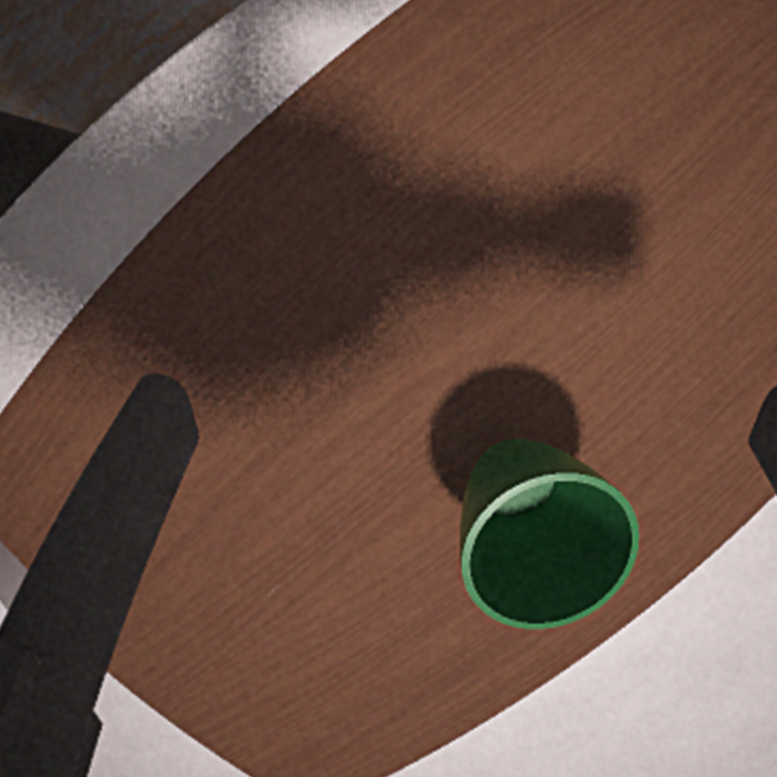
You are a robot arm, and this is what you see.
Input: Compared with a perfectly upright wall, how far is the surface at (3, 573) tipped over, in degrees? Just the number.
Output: 0
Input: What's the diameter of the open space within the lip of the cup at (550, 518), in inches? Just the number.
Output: 2
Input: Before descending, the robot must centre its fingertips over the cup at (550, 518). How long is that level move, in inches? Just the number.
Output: 2
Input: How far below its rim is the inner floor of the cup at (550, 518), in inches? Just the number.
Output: 2
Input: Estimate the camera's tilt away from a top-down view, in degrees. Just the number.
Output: 15
